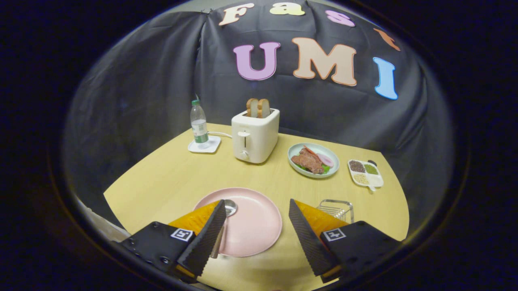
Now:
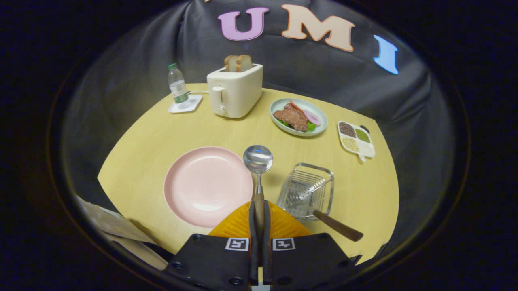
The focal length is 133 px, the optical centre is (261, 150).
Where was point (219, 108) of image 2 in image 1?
[242, 153]
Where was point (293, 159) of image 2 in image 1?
[312, 198]
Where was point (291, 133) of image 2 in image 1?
[309, 176]
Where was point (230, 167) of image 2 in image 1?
[256, 208]
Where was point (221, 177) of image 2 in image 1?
[248, 217]
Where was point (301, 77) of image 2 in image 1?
[311, 120]
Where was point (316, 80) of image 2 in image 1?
[324, 122]
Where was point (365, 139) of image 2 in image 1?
[373, 172]
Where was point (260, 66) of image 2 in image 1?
[277, 111]
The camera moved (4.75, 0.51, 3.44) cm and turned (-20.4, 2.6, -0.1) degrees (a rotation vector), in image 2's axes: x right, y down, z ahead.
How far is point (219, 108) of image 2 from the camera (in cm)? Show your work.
In image 1: (242, 153)
Lens distortion: too large to triangulate
Depth by eye ≈ 38.8 cm
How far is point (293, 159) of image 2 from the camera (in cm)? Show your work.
In image 1: (312, 198)
Lens distortion: too large to triangulate
Depth by eye ≈ 35.2 cm
